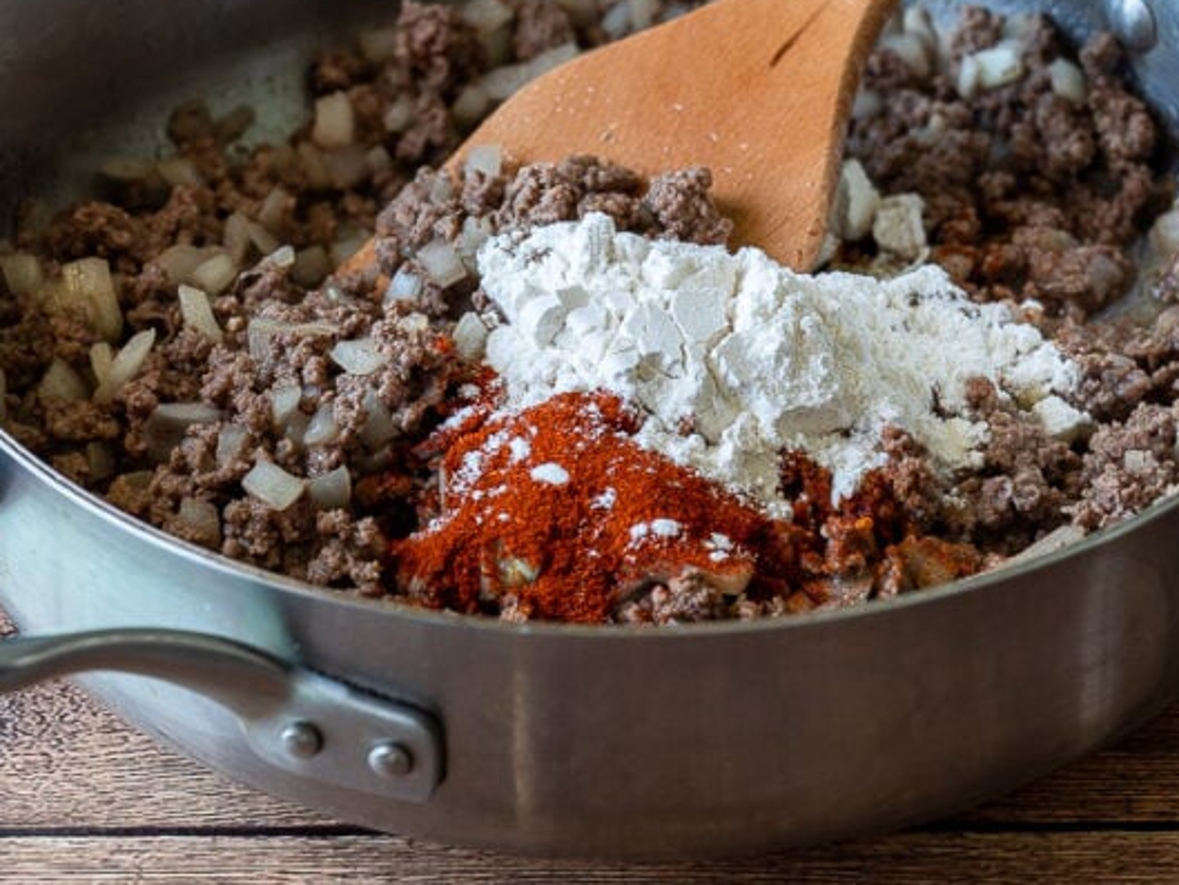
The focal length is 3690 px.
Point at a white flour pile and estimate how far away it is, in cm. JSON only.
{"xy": [758, 353], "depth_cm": 65.3}
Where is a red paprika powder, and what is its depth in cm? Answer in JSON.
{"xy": [576, 518], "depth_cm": 62.6}
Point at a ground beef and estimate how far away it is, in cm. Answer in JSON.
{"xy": [391, 348], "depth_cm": 66.8}
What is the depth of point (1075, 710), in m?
0.604
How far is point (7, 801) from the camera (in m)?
0.649
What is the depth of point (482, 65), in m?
0.785
